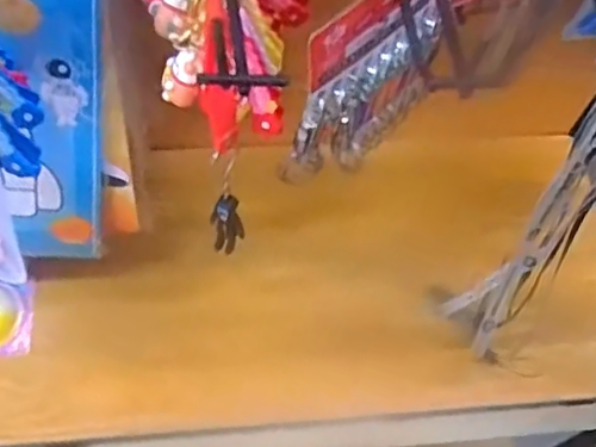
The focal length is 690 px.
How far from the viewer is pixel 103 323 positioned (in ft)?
2.13

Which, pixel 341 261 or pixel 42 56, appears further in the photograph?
pixel 341 261

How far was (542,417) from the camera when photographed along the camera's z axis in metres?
0.67

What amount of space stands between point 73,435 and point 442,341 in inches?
14.26

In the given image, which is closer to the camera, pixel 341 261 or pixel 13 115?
pixel 13 115

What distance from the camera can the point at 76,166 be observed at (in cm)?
55.1

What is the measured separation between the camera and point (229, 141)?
46.6 cm

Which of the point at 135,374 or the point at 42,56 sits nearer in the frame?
the point at 42,56

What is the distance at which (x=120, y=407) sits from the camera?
2.024 feet

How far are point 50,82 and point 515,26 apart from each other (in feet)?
1.12

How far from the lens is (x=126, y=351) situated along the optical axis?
2.103 feet

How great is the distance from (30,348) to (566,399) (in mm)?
514

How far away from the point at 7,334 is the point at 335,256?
334mm

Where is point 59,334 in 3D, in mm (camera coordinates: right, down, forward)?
(-228, 105, 638)

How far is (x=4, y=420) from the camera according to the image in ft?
1.91

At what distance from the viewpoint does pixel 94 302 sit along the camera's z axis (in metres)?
0.66

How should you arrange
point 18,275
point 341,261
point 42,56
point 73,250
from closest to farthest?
point 18,275 < point 42,56 < point 73,250 < point 341,261

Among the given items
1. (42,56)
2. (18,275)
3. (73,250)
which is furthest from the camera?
(73,250)

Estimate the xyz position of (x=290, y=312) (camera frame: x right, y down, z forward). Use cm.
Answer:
(-0.9, 9.1, 68.7)

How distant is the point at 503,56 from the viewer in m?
0.56

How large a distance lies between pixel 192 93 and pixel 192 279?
26.7 cm

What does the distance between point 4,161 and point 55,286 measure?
0.24 metres

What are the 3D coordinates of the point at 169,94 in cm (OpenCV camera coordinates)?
(-8.2, -8.0, 45.1)
